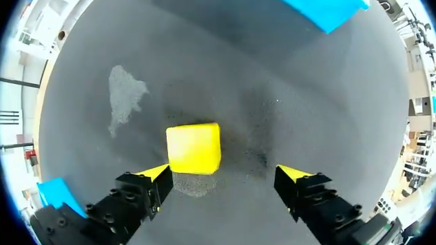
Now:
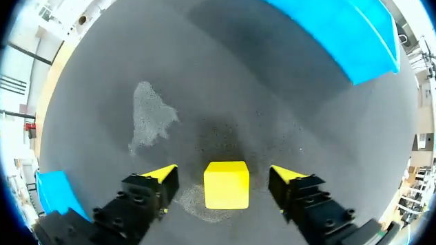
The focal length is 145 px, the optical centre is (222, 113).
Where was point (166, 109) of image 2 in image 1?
[137, 84]
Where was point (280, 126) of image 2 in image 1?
[250, 80]
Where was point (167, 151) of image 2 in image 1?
[141, 124]
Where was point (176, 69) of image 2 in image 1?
[144, 47]
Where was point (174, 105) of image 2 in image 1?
[144, 79]
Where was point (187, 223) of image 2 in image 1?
[173, 202]
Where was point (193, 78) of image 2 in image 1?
[159, 50]
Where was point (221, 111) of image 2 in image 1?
[186, 74]
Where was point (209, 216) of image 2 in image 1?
[193, 189]
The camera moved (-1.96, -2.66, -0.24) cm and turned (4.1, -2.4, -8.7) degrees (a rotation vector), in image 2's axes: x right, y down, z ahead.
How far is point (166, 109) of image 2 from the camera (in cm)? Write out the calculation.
In image 1: (137, 84)
Lens distortion: too large to triangulate
Estimated depth ≈ 12.6 cm
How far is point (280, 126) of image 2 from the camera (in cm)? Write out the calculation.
In image 1: (250, 80)
Lens distortion: small
Without the rotation = (250, 80) rotated by (-4.1, 2.4, 8.7) degrees = (260, 95)
Disparity in y = 95 - 126 = -31 px
Pixels from centre = 95 - 113 = -18 px
Depth = (focal length × move down - pixels from centre × move ahead) / disparity = (145 × (-2.66) - (-18) × (-0.24)) / (-31) = (-385.7 - 4.32) / (-31) = -390.02 / (-31) = 12.6 cm
